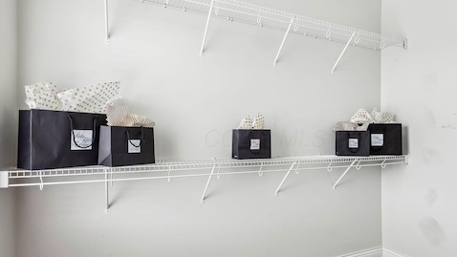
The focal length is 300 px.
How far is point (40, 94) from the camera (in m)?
1.384
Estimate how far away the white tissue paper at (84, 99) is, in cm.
152.0
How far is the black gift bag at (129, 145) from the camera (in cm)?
147.2
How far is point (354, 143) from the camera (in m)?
2.277
